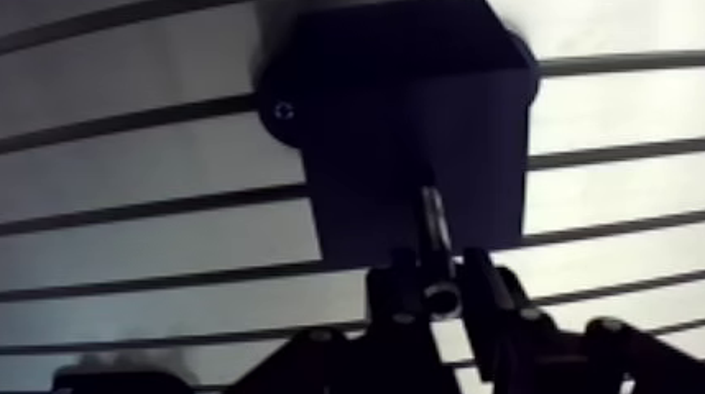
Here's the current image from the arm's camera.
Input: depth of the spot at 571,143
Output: approx. 11.2 in
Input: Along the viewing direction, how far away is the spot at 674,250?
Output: approx. 13.1 in
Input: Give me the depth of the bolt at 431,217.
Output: approx. 7.5 in
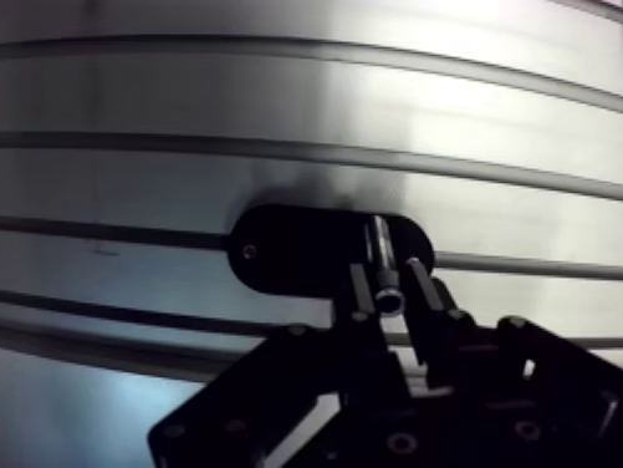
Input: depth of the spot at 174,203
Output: approx. 9.3 in
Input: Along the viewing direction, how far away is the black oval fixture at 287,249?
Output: approx. 9.2 in
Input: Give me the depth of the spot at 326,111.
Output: approx. 8.7 in
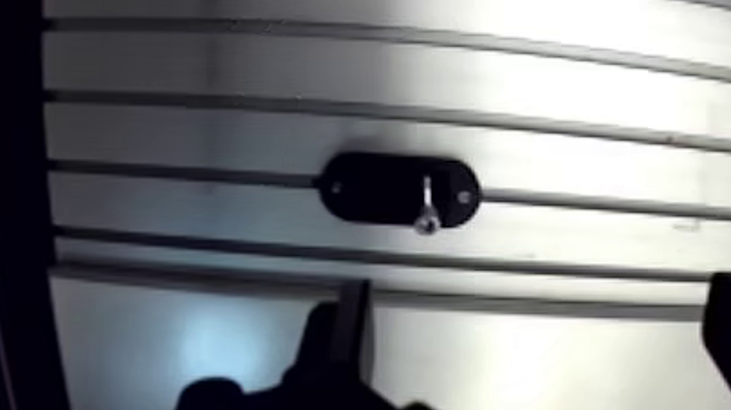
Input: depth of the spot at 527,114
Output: approx. 17.2 in
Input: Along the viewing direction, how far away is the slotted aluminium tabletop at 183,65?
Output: approx. 17.2 in
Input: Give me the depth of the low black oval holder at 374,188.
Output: approx. 17.5 in
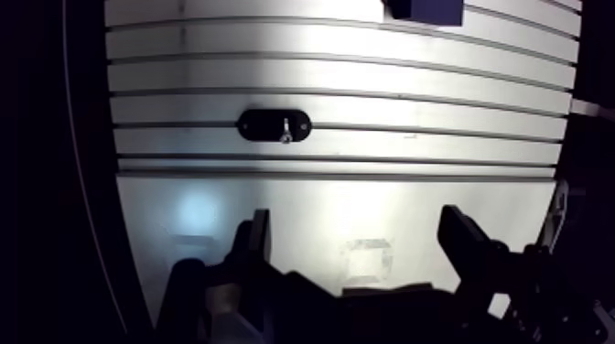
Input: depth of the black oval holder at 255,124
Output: approx. 19.3 in
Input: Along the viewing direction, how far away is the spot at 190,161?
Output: approx. 20.5 in
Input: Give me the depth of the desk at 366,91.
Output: approx. 19.3 in
